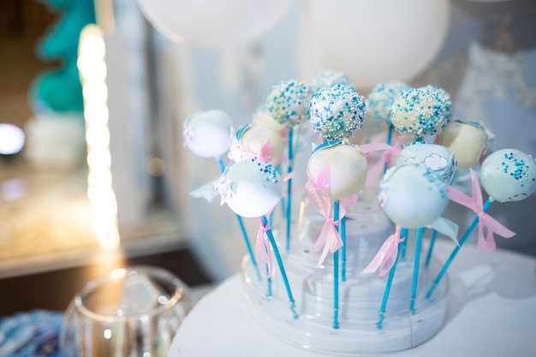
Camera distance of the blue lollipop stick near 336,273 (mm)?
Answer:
The blue lollipop stick near 336,273 sits about 585 millimeters away.
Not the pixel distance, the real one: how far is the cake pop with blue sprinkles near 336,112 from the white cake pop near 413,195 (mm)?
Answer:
roughly 71 millimeters
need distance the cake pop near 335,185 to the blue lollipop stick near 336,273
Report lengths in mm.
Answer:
My estimate is 84 millimeters.
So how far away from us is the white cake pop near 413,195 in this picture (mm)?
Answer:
503 millimeters.
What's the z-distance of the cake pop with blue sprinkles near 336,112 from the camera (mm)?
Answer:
It's about 532 millimeters away.
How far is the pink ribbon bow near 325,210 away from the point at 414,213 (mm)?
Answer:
Estimated: 79 millimeters.
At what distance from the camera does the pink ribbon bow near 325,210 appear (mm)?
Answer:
Depth: 570 millimeters.
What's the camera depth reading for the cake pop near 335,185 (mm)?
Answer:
About 527 millimeters from the camera.
